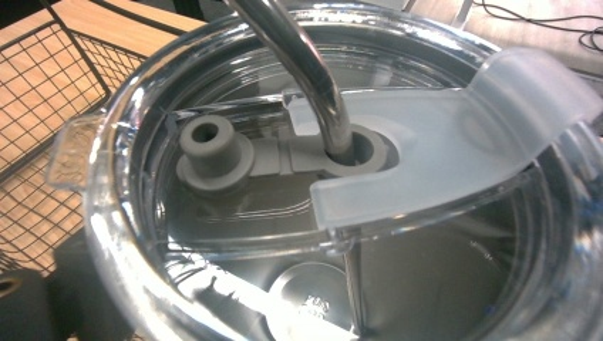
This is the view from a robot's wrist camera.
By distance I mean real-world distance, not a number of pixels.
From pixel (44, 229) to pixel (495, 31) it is 6.1 feet.
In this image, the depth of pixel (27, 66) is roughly 1.1 feet.
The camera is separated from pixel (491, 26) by 5.1 feet.
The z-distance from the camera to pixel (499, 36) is 4.9 feet.
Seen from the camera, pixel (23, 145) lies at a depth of 0.9 feet.
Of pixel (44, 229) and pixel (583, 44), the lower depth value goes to pixel (44, 229).
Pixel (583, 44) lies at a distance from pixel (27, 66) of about 6.6 feet.
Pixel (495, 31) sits 5.0 feet from the camera.
